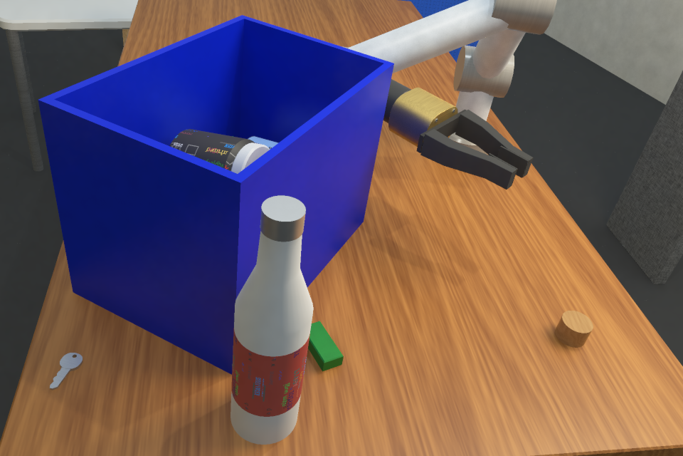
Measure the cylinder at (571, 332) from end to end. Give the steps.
True size ≈ 3.9 cm
Edge pixels: (566, 344), (581, 313)
Size in pixels = √((581 − 566)² + (344 − 313)²) = 34 px
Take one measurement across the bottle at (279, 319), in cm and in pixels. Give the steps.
True size ≈ 5.7 cm
Edge pixels: (234, 318), (311, 321)
Size in pixels = √((311 − 234)² + (321 − 318)²) = 77 px
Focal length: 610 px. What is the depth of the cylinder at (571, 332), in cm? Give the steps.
Depth = focal length × true size / size in pixels = 610 × 3.9 / 34 = 70.0 cm
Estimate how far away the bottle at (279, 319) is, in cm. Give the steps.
Depth = focal length × true size / size in pixels = 610 × 5.7 / 77 = 45.2 cm
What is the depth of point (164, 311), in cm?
57.7
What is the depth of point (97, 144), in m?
0.499
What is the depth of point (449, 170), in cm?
94.1
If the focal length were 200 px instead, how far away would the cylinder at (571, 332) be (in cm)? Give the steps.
Depth = focal length × true size / size in pixels = 200 × 3.9 / 34 = 22.9 cm
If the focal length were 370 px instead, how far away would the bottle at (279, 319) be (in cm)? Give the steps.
Depth = focal length × true size / size in pixels = 370 × 5.7 / 77 = 27.4 cm
